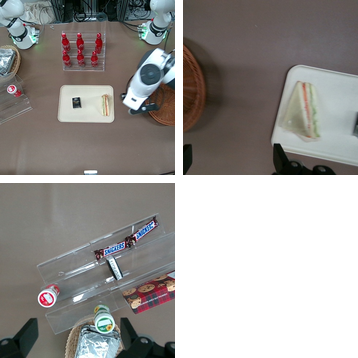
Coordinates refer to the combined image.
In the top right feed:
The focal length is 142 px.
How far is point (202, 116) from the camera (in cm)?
44.0
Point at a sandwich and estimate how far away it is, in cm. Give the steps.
Position in the image: (304, 114)
Endpoints: (285, 113), (317, 110)
Apparent span = √((317 - 285)² + (113 - 110)²) = 32 px
True span ≈ 9.2 cm
Depth = focal length × true span / apparent span = 142 × 9.2 / 32 = 40.8 cm
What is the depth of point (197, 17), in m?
0.380
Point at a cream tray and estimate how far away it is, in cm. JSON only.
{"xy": [339, 91], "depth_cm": 39.0}
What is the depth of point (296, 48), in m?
0.377
